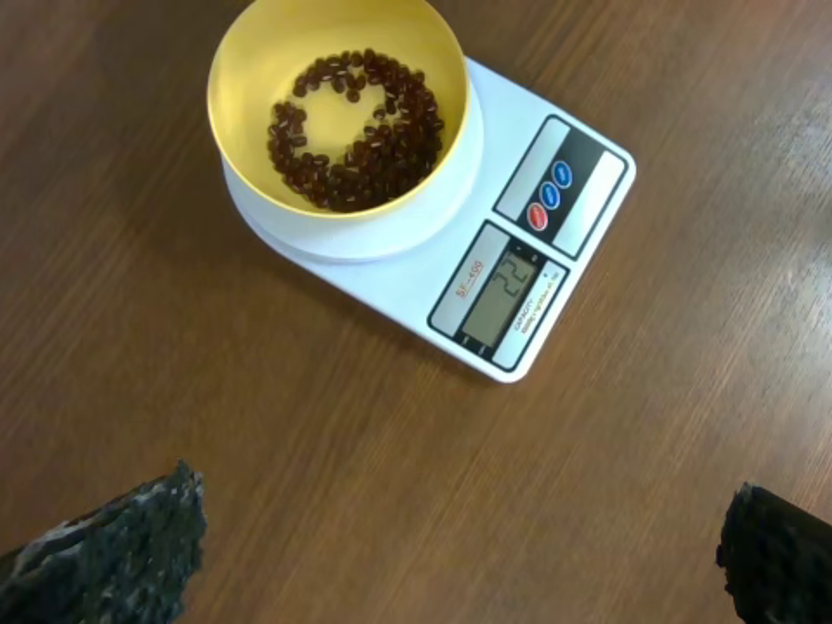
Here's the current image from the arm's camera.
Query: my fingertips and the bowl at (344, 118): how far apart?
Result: 10.0 inches in a straight line.
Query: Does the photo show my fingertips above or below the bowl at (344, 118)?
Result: In the photo, the fingertips are below the bowl at (344, 118).
